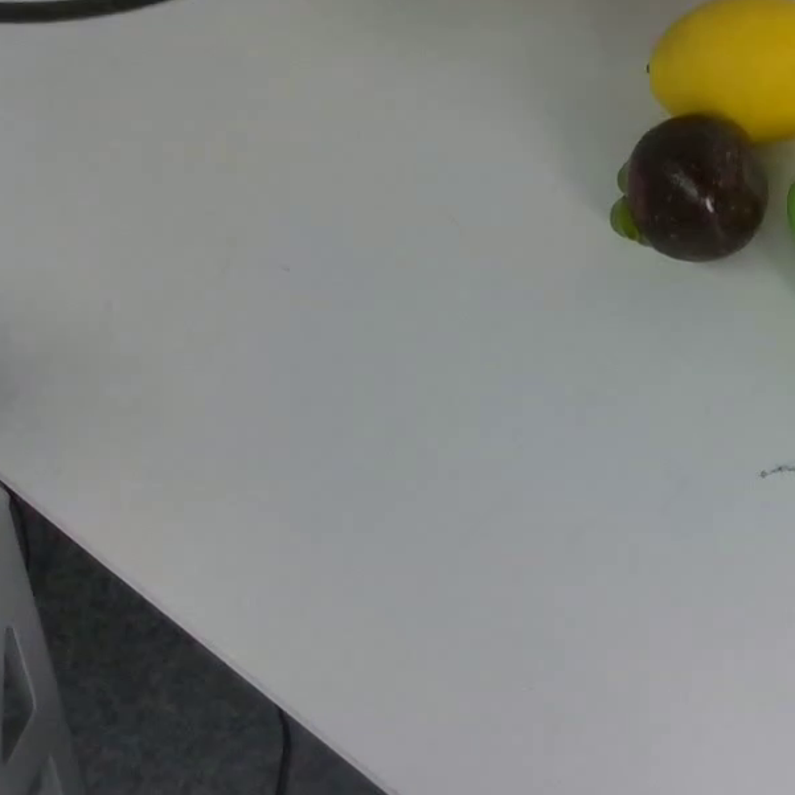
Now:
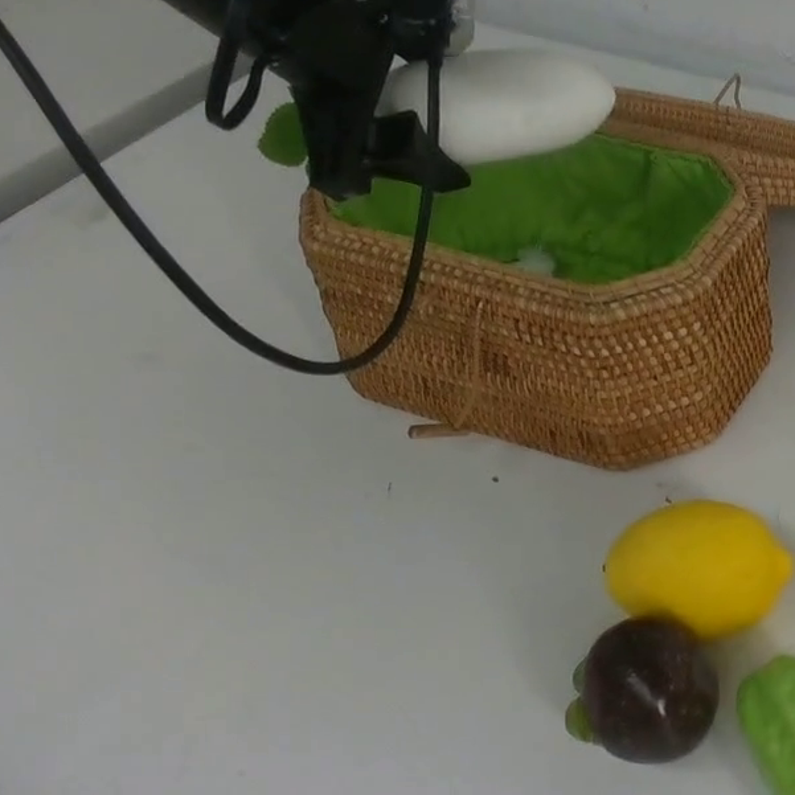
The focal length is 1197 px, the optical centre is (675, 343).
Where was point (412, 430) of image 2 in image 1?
out of view
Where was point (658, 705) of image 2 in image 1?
[705, 202]
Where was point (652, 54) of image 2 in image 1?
out of view
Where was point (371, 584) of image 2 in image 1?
[401, 88]
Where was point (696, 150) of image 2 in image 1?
out of view
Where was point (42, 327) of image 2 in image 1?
out of view
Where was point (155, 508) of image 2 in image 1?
[167, 10]
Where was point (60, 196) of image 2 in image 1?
out of view
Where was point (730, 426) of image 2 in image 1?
out of view
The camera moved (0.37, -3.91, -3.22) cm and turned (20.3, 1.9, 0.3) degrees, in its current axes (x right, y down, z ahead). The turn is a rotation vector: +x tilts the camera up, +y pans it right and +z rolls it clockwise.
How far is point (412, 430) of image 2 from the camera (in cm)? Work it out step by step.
In image 1: out of view, so can't triangulate
Depth by eye ≈ 72.6 cm
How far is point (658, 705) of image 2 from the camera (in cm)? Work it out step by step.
In image 1: (705, 202)
Lens distortion: small
Without the rotation = (705, 202) rotated by (-20.3, -1.9, -0.3) degrees = (665, 632)
Disparity in y = 632 − 705 = -73 px
Pixels from centre = 632 − 343 = 289 px
Depth = (focal length × move down − pixels from centre × move ahead) ÷ disparity = (1197 × (-3.91) − 289 × (-3.22)) ÷ (-73) = (-4680.27 − (-930.58)) ÷ (-73) = -3749.69 ÷ (-73) = 51.4 cm
